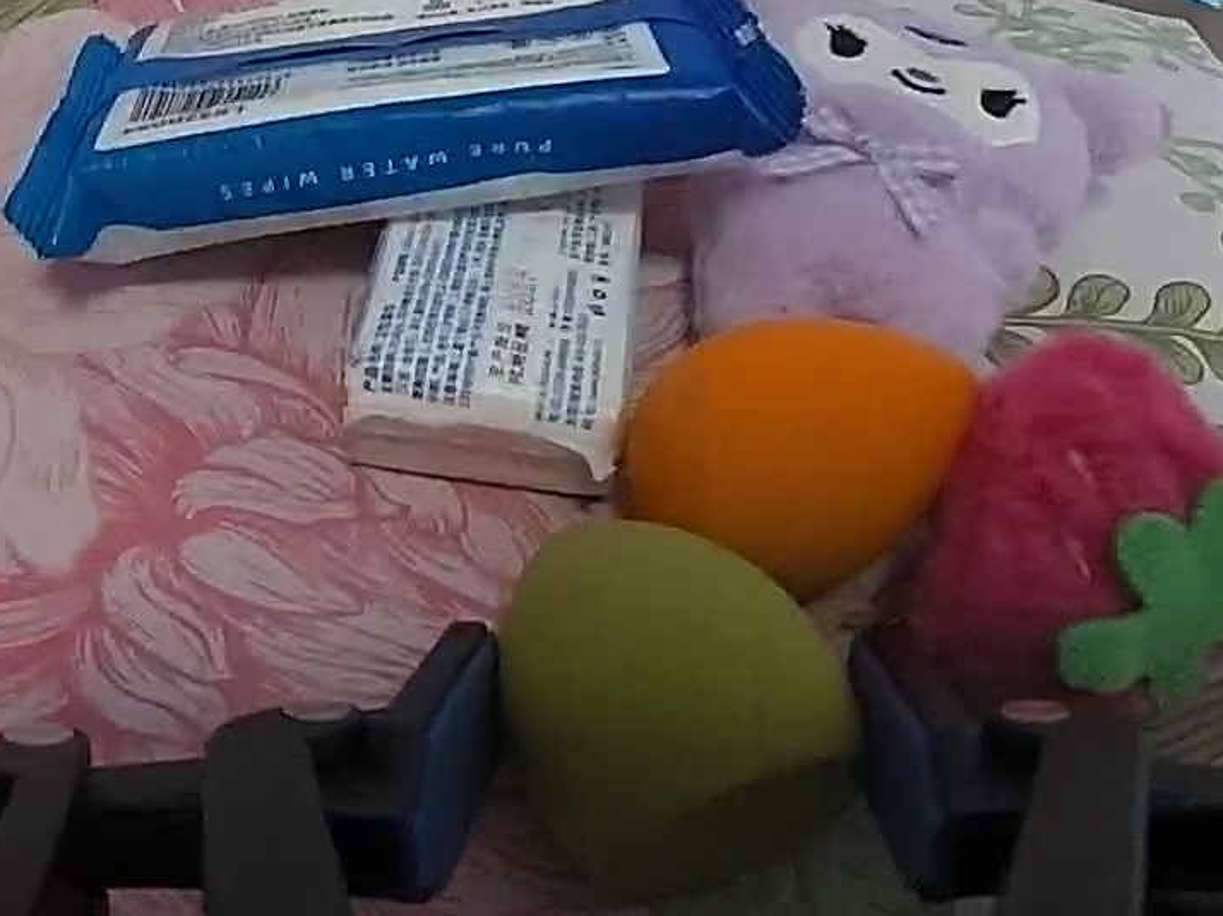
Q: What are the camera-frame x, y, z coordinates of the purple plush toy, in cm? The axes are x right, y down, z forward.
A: 4.7, -4.0, 22.4
